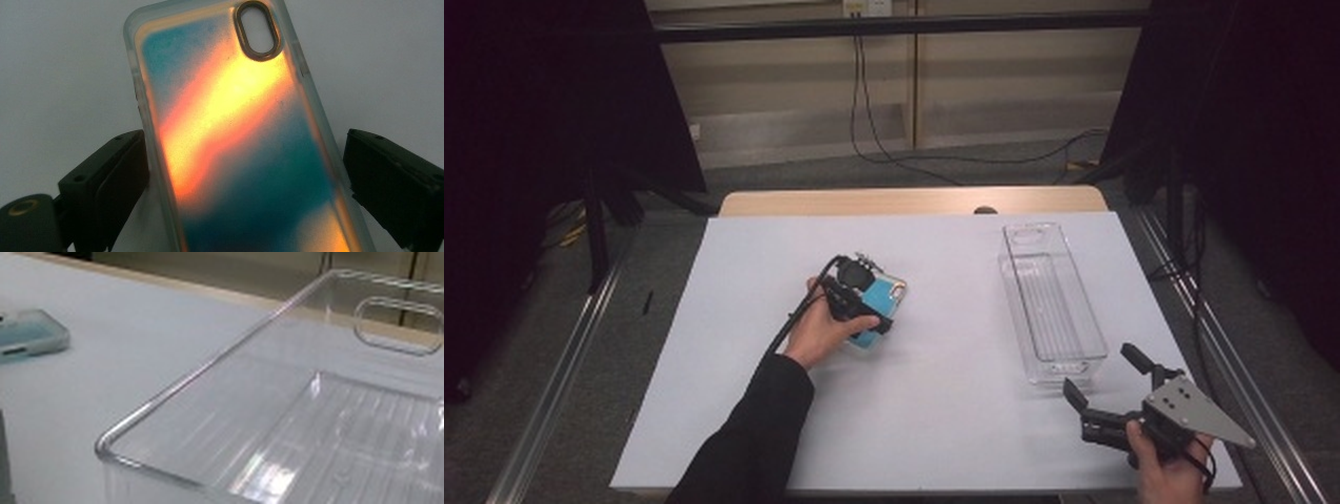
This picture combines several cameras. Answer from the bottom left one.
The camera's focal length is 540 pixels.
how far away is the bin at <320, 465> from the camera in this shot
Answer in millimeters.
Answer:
281 mm
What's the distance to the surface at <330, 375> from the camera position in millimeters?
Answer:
372 mm
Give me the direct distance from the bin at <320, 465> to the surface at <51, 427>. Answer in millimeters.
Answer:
147 mm
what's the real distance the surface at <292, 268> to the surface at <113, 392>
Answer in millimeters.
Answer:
1335 mm
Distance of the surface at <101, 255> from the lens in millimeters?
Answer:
1866 mm
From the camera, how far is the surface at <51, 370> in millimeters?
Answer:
364 mm
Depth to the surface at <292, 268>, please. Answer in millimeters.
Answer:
1602 mm
